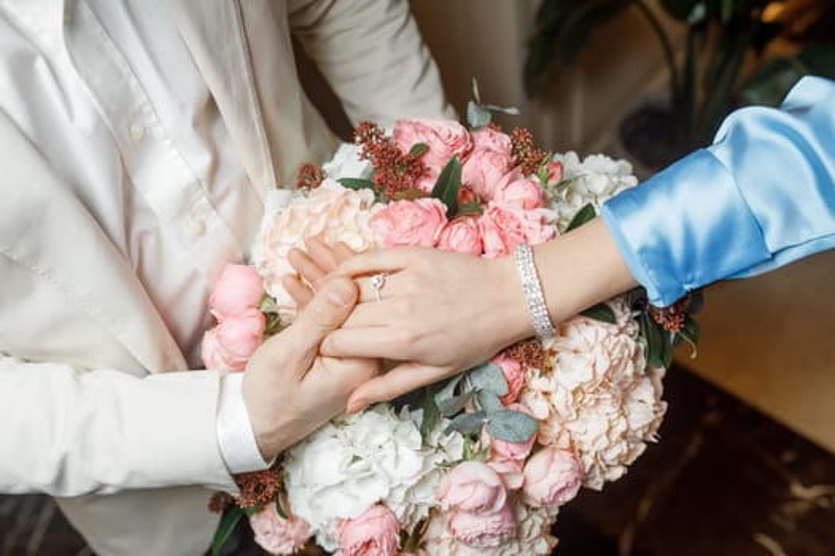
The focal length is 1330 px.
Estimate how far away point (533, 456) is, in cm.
82.1
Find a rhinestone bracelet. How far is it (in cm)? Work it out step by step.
Location: (533, 293)
Endpoints: (520, 245), (546, 339)
Apparent size = sqrt((546 - 520)^2 + (339 - 245)^2) = 98 px
Actual size ≈ 5.9 cm
Depth = focal length * actual size / apparent size = 1330 * 5.9 / 98 = 80.1 cm
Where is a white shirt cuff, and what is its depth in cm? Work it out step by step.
Location: (237, 429)
Endpoints: (226, 375), (245, 472)
Apparent size = sqrt((245 - 226)^2 + (472 - 375)^2) = 99 px
Actual size ≈ 6.1 cm
Depth = focal length * actual size / apparent size = 1330 * 6.1 / 99 = 81.9 cm
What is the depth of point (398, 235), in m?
0.808
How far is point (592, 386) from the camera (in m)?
0.807
